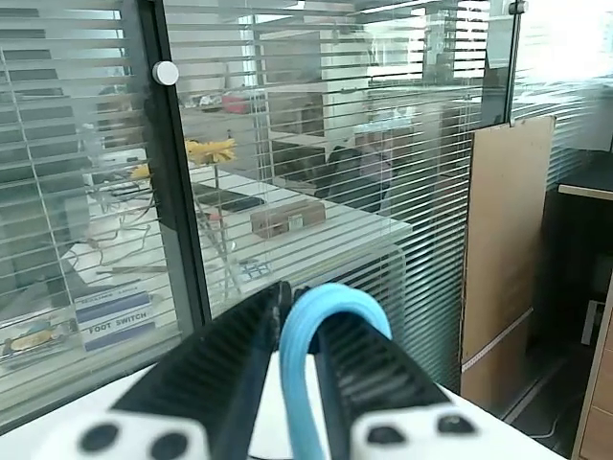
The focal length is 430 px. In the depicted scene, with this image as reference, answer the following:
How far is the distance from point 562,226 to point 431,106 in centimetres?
101.1

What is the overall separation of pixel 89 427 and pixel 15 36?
629 millimetres

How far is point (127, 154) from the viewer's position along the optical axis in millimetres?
648

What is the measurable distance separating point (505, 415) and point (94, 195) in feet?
5.377

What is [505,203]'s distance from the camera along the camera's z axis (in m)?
1.400

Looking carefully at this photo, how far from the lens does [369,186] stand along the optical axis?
1.017m

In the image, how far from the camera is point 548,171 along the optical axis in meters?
1.559

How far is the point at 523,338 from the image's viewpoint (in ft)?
5.622

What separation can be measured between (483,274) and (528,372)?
27.61 inches

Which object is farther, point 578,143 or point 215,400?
point 578,143

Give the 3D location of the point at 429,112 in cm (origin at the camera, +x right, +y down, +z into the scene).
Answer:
(28.8, -29.9, 109.9)

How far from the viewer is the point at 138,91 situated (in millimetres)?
641

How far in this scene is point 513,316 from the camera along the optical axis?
63.77 inches

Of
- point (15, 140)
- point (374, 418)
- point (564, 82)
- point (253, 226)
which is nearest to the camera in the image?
point (374, 418)

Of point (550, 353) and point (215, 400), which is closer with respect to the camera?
point (215, 400)

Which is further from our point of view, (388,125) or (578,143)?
(578,143)

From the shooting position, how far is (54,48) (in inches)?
22.10

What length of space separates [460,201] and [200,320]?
0.843 metres

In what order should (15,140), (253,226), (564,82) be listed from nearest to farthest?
(15,140)
(253,226)
(564,82)

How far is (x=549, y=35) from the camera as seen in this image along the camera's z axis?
1384 mm

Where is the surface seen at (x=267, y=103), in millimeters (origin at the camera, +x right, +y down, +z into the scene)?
(-88, -232, 787)

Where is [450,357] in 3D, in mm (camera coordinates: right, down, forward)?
(441, 418, 1420)
